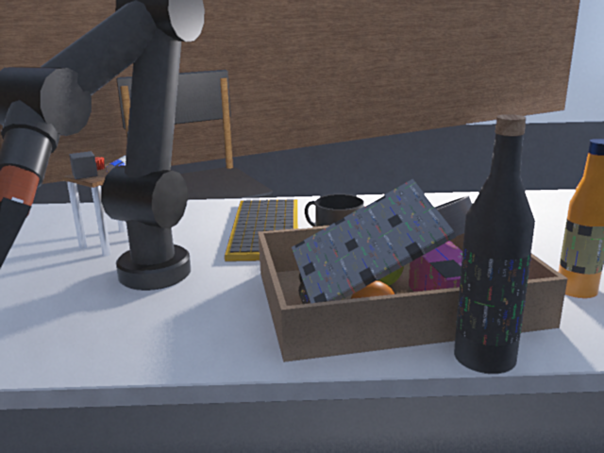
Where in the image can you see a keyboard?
[256, 222]

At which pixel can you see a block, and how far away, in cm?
(83,165), 100.3 cm

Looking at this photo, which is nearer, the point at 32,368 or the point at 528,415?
the point at 32,368

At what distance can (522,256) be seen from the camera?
0.635m

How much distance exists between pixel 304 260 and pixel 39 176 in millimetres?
370

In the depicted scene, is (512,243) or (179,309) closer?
(512,243)

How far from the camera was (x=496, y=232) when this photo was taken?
24.55 inches

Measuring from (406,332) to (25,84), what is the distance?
597mm

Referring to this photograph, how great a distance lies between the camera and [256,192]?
6.713ft

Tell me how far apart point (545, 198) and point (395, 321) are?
0.723m

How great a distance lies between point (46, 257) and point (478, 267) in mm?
770

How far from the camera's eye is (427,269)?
82.0cm

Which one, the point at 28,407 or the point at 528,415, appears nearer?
the point at 28,407

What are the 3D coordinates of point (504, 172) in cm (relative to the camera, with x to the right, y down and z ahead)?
(21.9, -5.9, 62.0)

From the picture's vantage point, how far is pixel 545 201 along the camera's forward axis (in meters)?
1.265

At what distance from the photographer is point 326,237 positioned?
831 mm

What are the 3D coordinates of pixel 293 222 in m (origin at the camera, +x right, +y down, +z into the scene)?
(-0.016, -0.008, 1.140)

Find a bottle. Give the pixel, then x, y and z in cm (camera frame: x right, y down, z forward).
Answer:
(495, 260), at (21.5, 3.7, 63.4)

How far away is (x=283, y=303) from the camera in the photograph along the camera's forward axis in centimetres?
70.7

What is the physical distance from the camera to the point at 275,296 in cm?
75.2
